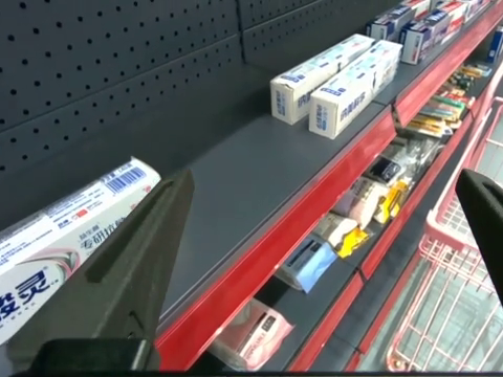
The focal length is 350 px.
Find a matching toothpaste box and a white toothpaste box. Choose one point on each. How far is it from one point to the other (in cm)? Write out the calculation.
Matching toothpaste box: at (312, 258), depth ≈ 75.9 cm
White toothpaste box: at (293, 85), depth ≈ 43.4 cm
Difference in the image plane ≈ 27.9 cm
Depth difference = 75.9 - 43.4 = 32.5 cm
Total distance = √(difference in the image plane² + depth difference²) = √(27.9² + 32.5²) = 42.8 cm
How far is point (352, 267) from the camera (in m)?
0.794
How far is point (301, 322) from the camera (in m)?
0.705
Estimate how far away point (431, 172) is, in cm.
102.1
